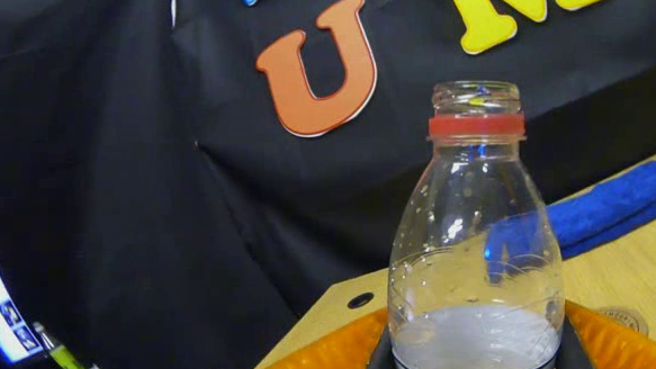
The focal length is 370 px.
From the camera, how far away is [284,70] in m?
0.744

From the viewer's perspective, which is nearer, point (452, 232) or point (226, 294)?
point (452, 232)

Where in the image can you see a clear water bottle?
(475, 243)

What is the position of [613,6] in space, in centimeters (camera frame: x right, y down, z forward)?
(44.6, -35.2, 38.8)

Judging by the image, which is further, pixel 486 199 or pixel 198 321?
pixel 198 321

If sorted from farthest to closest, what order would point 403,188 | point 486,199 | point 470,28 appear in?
point 403,188, point 470,28, point 486,199

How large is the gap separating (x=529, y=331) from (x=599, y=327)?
0.030m

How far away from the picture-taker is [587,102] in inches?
17.86

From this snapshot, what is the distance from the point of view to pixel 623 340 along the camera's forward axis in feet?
0.242

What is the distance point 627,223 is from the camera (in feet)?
1.019

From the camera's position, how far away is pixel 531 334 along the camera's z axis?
3.32 inches

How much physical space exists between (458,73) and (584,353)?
57.0cm

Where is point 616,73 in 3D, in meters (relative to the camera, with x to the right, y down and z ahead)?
(0.452, -0.210, 0.417)

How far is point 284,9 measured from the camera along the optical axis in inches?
28.71

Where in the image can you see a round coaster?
(626, 321)

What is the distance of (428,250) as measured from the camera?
9.6 centimetres

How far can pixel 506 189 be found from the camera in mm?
88

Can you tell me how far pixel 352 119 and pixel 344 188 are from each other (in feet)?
0.499

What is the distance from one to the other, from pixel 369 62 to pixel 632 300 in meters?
0.601
